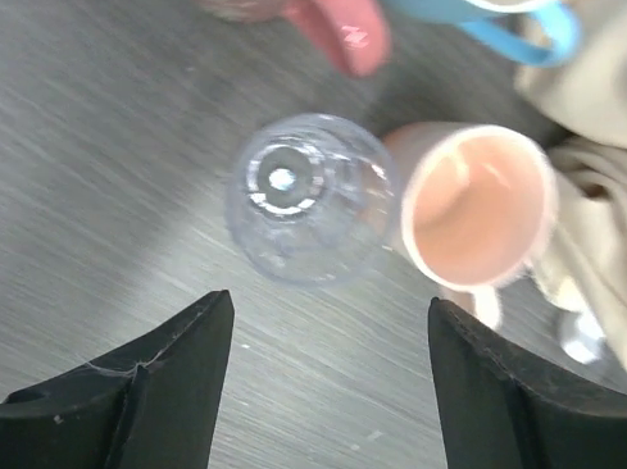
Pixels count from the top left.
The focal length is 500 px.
<question>If I poke the salmon pink cup near (477, 206) on its left side, will it slide toward the centre of the photo? Format: JSON</question>
<answer>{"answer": "no"}</answer>
<question>In a 180-degree rotated copy of this photo, is the gripper to the right of the salmon pink cup near (477, 206)? Format: JSON</question>
<answer>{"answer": "yes"}</answer>
